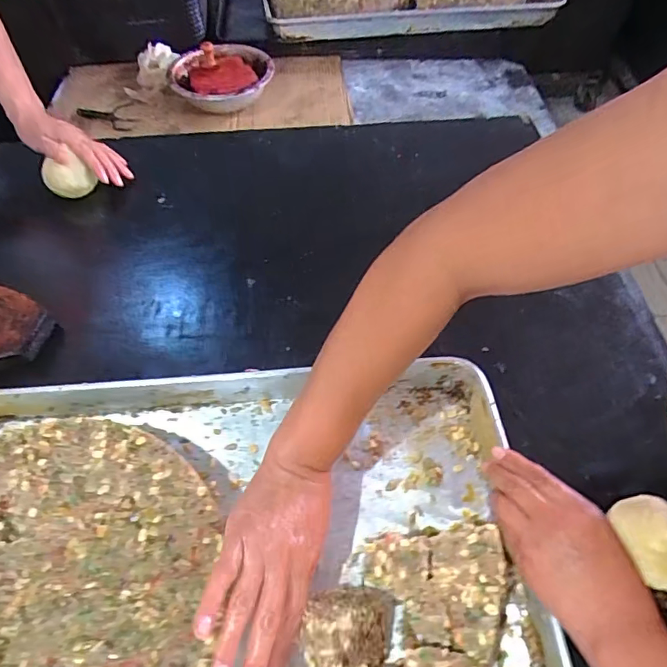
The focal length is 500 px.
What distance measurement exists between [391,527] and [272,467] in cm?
14.4

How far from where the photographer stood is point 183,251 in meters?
0.679

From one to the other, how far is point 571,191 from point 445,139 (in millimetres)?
656

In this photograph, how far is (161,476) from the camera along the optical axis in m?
0.442

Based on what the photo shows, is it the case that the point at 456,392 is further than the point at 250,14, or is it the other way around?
the point at 250,14

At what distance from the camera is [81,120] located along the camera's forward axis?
0.865m

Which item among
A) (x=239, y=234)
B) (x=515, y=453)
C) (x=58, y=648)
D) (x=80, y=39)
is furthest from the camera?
(x=80, y=39)

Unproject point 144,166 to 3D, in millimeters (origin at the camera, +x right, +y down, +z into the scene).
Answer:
(-295, -260, 772)

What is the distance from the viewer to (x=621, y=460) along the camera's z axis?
1.684 ft

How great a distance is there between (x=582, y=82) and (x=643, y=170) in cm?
232.9

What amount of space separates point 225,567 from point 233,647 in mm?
51

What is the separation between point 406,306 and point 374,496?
24.2 cm

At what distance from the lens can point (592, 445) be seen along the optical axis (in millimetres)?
526

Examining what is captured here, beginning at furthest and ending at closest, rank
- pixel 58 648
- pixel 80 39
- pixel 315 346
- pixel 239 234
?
pixel 80 39
pixel 239 234
pixel 315 346
pixel 58 648

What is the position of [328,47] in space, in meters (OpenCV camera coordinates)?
(-0.010, -0.575, 0.997)

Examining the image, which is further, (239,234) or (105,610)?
(239,234)

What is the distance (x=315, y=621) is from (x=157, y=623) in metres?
0.119

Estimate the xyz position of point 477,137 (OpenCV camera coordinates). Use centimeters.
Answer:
(24.7, -33.7, 85.0)

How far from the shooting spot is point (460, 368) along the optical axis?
51.9 cm

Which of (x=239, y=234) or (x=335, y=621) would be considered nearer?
(x=335, y=621)

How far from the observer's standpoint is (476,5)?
3.211ft

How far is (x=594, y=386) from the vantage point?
57.2cm

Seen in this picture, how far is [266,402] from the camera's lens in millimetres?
534
